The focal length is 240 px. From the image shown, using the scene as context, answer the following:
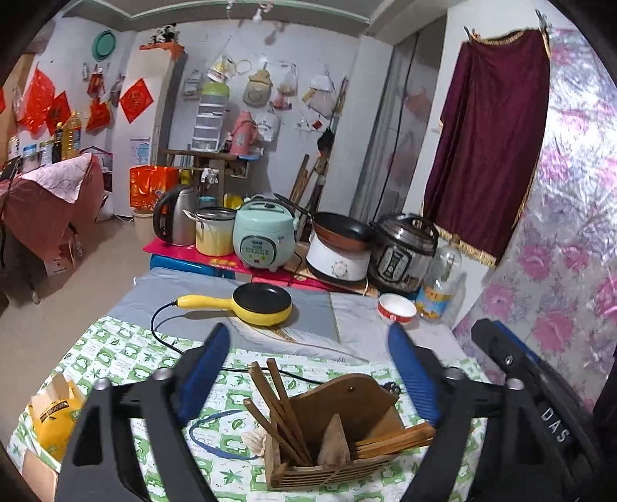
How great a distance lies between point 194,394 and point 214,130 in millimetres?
2026

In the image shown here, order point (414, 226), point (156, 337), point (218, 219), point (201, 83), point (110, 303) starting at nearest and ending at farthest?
point (156, 337) → point (218, 219) → point (414, 226) → point (110, 303) → point (201, 83)

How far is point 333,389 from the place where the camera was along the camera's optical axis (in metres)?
0.20

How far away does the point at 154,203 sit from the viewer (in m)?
1.48

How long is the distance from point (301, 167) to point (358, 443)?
2.23 meters

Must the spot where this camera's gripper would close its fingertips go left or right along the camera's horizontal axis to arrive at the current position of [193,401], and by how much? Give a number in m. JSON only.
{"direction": "left", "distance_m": 0.045}

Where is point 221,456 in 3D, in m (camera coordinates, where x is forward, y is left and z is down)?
(0.230, 0.122, 0.266)

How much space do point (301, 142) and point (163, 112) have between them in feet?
4.52

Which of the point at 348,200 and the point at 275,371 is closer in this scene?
the point at 275,371

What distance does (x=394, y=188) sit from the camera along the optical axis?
2188mm

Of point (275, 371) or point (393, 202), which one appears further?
point (393, 202)

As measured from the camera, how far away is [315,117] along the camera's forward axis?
1915mm

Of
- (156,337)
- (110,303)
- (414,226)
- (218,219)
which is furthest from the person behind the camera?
(110,303)

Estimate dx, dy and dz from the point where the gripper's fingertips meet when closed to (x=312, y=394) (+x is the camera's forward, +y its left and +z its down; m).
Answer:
(0.066, -0.003, 0.087)

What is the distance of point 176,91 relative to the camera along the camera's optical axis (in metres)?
1.58

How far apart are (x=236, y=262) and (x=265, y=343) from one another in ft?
1.31

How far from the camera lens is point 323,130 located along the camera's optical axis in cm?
198.5

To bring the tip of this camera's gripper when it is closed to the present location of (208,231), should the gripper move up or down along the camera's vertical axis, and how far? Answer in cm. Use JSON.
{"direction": "up", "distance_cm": 14.3}

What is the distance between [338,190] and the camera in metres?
2.12

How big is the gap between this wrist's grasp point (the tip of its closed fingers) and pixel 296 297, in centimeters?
58.5

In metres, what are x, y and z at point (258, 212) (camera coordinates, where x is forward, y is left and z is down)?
(0.747, 0.167, -0.164)

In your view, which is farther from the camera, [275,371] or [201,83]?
[201,83]

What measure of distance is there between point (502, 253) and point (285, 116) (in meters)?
2.07

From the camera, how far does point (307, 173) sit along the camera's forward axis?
2141 mm

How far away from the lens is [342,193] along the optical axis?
6.999ft

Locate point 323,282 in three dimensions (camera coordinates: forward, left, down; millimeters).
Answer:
(815, -48, 64)

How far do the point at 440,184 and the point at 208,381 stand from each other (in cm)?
103.9
